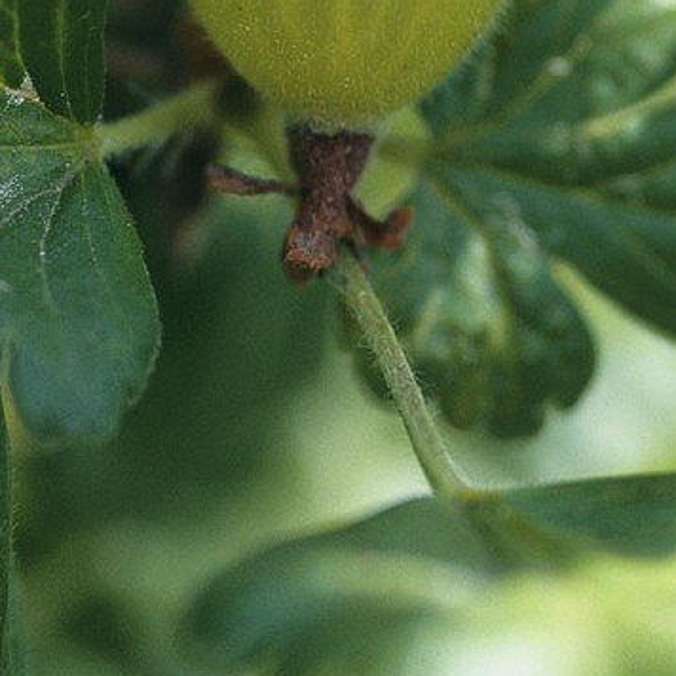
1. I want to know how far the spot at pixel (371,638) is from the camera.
12.5 cm
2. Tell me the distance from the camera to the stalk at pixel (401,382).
14.5 cm
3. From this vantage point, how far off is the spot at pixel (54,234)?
14.2 cm
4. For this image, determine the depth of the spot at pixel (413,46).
14.7 cm
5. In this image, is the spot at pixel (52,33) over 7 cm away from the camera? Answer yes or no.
Yes
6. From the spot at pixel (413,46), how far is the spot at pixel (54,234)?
1.7 cm
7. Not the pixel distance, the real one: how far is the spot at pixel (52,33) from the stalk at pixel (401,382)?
2.1 cm
